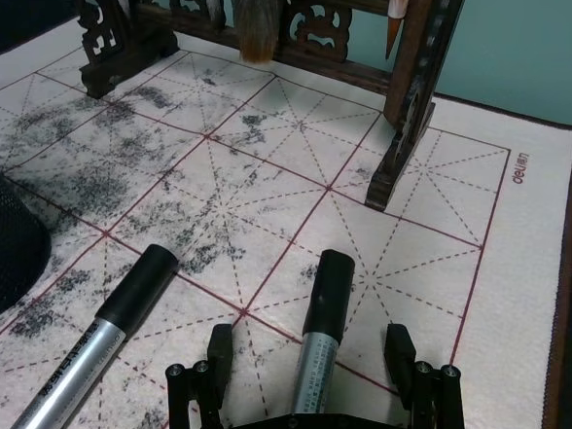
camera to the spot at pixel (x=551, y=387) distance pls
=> That's 16.9 cm.
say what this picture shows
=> A gripper's view of two black-capped markers on an ink-stained calligraphy mat, with a dark wooden brush stand behind them.
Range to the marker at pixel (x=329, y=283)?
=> It's roughly 18.5 cm from the lens.
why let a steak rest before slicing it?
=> Resting helps the meat hold on to its juices when you cut it.
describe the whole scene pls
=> Two silver markers with black caps lie on a white felt mat printed with red grid lines and dashed guides, and the mat is smudged with black ink. A carved dark wooden stand with brushes hanging from it sits at the back, and part of a dark rounded object shows at the left edge. Black gripper fingers are at the bottom, on either side of one marker.
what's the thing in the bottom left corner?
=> a silver marker with a black cap
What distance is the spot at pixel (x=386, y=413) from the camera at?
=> The depth is 16.5 cm.
